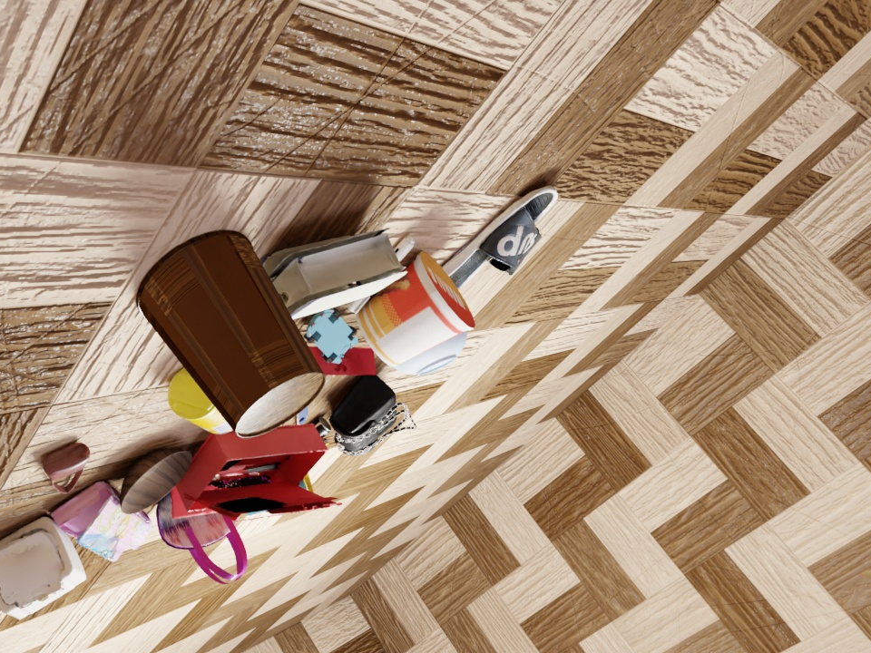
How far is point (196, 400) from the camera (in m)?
0.991
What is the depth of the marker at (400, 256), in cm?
108.5
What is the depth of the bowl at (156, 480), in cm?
114.7
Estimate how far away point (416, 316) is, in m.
1.075
